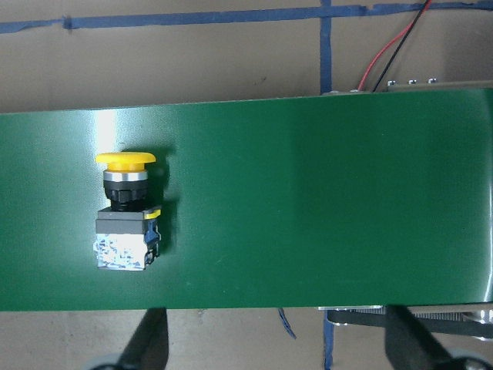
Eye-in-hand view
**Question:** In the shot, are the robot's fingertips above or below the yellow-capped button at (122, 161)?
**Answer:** Below

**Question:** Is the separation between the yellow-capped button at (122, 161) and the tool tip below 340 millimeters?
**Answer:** Yes

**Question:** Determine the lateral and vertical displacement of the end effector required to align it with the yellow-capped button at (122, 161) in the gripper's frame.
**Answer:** Left 98 millimeters, then up 64 millimeters

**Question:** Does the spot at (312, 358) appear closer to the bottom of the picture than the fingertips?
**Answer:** Yes

